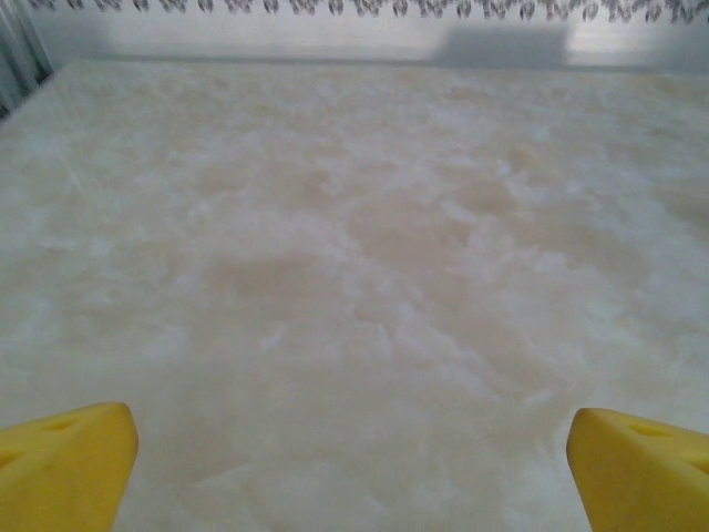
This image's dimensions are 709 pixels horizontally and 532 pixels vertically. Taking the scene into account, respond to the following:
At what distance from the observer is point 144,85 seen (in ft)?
1.225

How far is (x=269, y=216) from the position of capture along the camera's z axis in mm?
259

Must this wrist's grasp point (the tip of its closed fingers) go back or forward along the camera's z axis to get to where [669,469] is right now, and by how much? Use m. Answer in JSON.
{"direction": "back", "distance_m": 0.027}

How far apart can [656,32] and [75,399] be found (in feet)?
1.811

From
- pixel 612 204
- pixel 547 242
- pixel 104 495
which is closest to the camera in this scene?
pixel 104 495

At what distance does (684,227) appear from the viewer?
26.0cm

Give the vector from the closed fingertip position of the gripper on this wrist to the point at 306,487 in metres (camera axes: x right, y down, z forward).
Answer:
(-0.016, 0.045, 0.064)

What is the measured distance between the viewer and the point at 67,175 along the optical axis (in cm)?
28.4

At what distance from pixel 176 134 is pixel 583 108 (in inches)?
12.91

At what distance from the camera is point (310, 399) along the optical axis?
7.13 inches

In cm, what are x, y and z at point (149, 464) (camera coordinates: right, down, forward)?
(-7.4, 7.3, 16.2)

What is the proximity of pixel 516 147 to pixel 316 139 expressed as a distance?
0.481 ft

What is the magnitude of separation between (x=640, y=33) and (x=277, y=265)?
433 mm

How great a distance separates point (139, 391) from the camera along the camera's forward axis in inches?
7.15

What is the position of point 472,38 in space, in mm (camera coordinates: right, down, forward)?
(122, -224, 419)

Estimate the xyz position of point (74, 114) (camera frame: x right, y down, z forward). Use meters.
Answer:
(-0.214, -0.122, 0.338)

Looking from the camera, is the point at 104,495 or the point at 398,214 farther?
the point at 398,214

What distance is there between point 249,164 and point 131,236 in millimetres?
92

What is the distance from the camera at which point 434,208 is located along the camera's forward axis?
267mm

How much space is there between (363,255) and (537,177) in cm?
14.1

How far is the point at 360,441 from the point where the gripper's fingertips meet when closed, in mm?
83

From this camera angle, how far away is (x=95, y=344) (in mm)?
197

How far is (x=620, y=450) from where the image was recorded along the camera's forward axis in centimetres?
7.7

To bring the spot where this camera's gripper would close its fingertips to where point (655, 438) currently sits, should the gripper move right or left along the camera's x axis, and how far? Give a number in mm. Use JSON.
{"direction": "right", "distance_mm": 53}

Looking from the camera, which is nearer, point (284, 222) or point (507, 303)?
point (507, 303)

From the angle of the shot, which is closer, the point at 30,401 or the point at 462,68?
the point at 30,401

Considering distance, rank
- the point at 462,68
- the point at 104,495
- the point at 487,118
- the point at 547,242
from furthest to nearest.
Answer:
the point at 462,68, the point at 487,118, the point at 547,242, the point at 104,495
